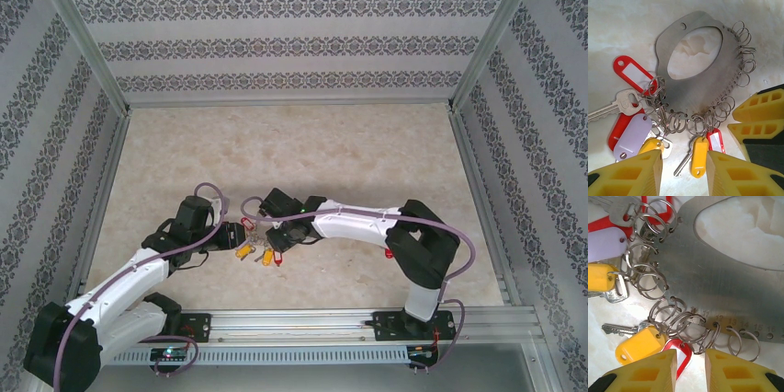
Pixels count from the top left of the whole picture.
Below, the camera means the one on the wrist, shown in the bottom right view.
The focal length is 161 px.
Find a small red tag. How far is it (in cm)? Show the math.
Pixel: (681, 356)
Endpoints: (671, 339), (685, 367)
Span in the image = √((685 − 671)² + (367 − 339)²) = 31 px
True span ≈ 2.4 cm
Distance = focal length × true span ÷ span in the image = 161 × 2.4 ÷ 31 = 12.5 cm
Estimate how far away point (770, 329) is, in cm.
11.5
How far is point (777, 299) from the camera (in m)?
0.112
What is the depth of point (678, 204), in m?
0.115
